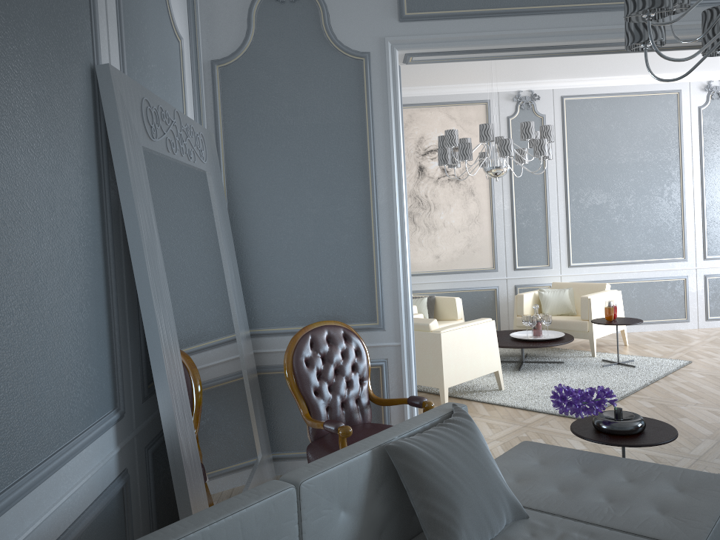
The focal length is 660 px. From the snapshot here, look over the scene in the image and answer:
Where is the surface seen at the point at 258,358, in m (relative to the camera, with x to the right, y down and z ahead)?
(-0.53, 0.47, 3.46)

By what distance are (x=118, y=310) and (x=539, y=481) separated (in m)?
1.52

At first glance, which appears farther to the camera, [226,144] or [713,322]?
[713,322]

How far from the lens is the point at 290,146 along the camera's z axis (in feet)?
11.1

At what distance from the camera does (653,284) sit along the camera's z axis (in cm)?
711

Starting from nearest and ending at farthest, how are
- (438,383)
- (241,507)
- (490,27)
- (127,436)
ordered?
(241,507) → (127,436) → (490,27) → (438,383)

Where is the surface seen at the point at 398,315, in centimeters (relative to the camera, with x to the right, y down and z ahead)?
(20, 24, 345)

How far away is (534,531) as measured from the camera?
1.93 metres

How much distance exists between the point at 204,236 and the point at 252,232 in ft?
2.06

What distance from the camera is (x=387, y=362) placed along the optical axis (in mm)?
3467

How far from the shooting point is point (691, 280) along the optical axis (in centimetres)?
711

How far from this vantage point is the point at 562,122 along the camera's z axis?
22.9 ft

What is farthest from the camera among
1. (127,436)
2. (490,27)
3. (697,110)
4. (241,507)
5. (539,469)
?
(697,110)

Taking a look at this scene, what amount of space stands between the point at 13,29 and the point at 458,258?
233 inches

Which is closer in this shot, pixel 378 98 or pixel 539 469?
pixel 539 469

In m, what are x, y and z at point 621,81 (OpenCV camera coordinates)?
(2.80, -2.01, 6.96)

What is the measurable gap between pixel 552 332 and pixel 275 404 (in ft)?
10.7

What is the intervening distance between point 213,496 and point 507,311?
5.28 metres

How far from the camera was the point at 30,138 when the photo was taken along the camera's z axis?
151cm

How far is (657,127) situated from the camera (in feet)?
23.0

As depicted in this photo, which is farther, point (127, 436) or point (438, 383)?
point (438, 383)

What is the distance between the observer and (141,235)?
193 centimetres

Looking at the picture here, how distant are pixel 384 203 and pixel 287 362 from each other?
967mm
